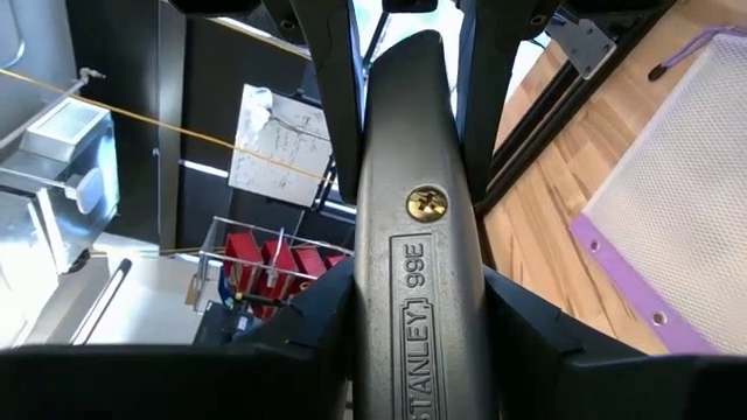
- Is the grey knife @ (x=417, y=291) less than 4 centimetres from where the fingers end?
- Yes.
